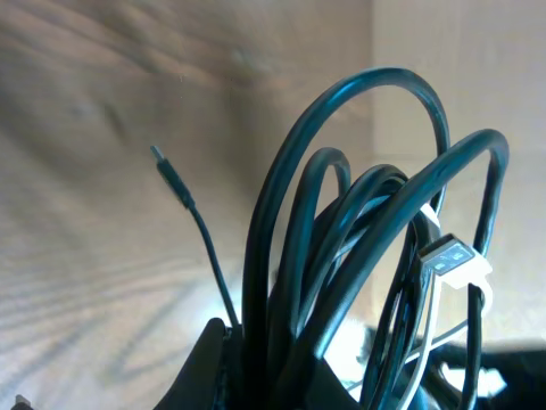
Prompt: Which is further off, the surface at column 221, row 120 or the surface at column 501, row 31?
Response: the surface at column 501, row 31

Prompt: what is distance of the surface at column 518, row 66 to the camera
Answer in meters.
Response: 0.717 m

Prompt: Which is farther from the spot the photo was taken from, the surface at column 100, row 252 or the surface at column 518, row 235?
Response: the surface at column 518, row 235

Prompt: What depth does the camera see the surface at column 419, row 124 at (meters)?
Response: 0.818 m

